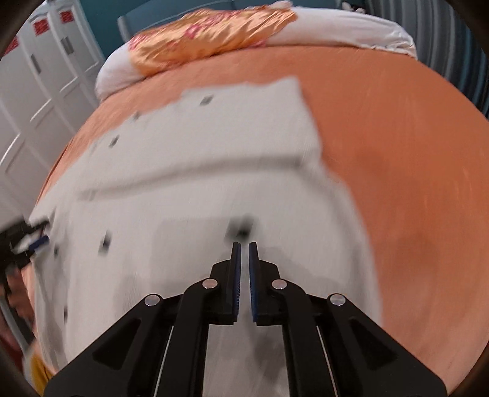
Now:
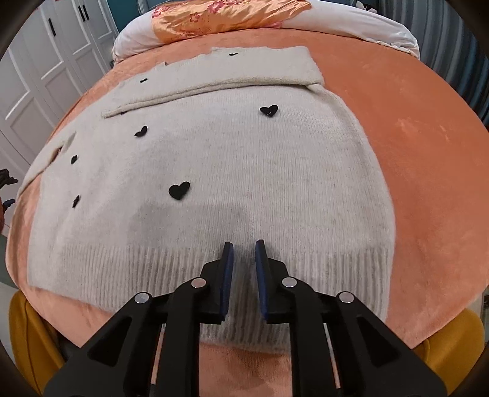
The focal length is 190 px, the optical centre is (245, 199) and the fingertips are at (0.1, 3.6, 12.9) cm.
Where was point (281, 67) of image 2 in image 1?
[263, 125]
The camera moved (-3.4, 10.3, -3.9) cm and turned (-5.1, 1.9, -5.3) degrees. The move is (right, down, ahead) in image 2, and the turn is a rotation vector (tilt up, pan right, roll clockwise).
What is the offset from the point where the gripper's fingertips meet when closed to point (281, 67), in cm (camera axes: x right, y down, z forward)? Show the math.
In image 1: (263, 125)
Lens distortion: too large to triangulate
Estimated depth ≈ 23.2 cm
Right of the camera ≈ 5.6 cm
Down from the camera ≈ -20.1 cm
Offset = (right, down, depth) − fingertips = (5.6, -20.1, 23.2) − (0.1, 3.6, 12.9) = (5.5, -23.7, 10.3) cm
If I closed now, would that point be between the fingertips? no
